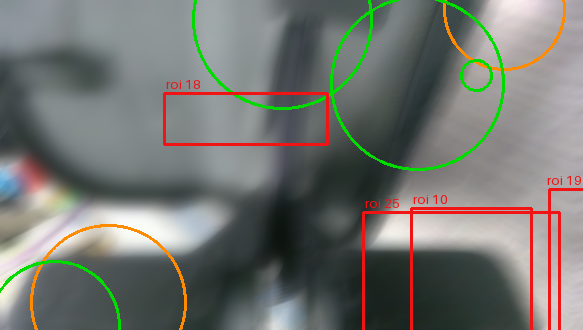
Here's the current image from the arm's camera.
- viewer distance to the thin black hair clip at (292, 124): 5 inches
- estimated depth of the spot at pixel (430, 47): 3 inches
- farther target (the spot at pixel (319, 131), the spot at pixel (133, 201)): The spot at pixel (133, 201)
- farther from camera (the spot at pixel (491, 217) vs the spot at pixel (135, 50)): The spot at pixel (135, 50)
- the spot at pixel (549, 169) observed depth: 3 inches
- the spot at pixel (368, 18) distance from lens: 4 inches
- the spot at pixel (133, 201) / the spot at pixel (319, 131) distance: 5 inches
